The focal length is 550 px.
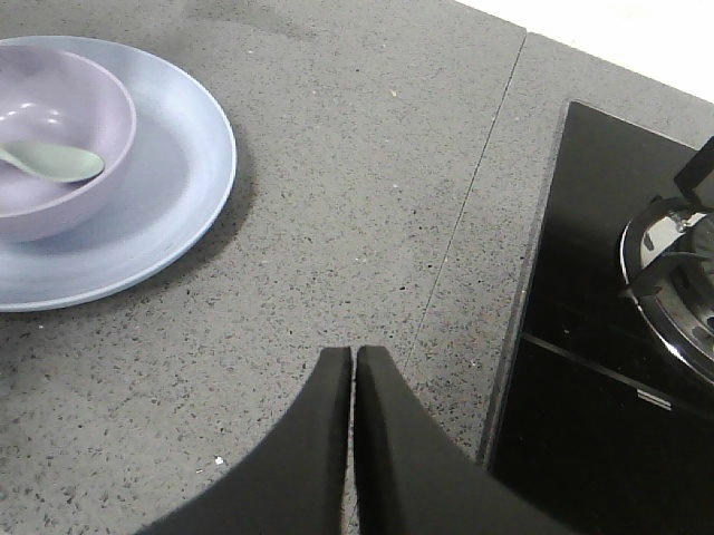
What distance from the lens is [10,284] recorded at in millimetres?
294

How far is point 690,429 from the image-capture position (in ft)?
1.080

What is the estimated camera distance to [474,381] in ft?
1.071

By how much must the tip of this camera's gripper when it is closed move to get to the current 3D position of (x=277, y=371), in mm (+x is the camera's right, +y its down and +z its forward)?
(-45, 37, 185)

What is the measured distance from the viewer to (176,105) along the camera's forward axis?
0.389 metres

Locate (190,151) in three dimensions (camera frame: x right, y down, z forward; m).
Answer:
(-0.113, -0.067, 0.373)

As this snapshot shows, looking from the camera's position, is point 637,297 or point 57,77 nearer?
point 57,77

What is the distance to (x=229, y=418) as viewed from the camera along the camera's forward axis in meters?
0.286

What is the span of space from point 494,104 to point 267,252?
263 mm

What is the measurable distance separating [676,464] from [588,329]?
8.8 cm

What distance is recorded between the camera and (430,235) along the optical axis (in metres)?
0.387

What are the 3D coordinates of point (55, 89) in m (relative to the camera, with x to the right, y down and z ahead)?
(-0.191, -0.101, 0.352)

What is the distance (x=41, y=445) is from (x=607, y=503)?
28.3 cm

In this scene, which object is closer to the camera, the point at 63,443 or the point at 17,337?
the point at 63,443

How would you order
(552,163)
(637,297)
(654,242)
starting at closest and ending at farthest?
1. (637,297)
2. (654,242)
3. (552,163)

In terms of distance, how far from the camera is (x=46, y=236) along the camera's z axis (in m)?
0.295

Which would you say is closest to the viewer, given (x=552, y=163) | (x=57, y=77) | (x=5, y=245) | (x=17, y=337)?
(x=17, y=337)

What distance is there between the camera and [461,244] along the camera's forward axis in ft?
1.272

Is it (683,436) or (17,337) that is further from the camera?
(683,436)

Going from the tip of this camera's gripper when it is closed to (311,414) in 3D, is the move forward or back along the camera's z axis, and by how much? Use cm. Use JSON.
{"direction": "back", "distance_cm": 3.3}

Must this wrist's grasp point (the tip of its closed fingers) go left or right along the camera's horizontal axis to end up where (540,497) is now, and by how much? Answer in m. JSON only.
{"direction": "right", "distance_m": 0.093}

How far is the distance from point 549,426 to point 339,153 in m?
0.235

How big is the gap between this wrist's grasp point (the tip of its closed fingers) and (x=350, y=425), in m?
0.025

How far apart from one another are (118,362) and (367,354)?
22.0 cm

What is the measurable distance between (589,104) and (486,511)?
528mm

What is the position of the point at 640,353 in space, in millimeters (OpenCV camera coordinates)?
(178, 66, 355)

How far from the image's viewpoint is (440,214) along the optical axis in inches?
15.76
